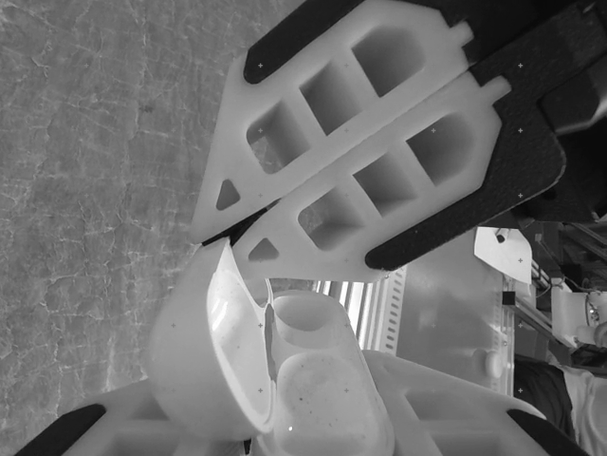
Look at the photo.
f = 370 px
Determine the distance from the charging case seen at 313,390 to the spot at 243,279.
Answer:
24 mm
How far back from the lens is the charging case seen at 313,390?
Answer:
64 mm
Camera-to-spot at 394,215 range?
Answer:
72 mm
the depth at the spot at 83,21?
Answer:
272 mm
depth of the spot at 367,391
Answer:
63 mm
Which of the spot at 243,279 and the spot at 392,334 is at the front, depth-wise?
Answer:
The spot at 243,279
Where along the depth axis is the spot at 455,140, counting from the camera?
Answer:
71 mm
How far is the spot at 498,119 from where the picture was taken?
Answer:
65 mm
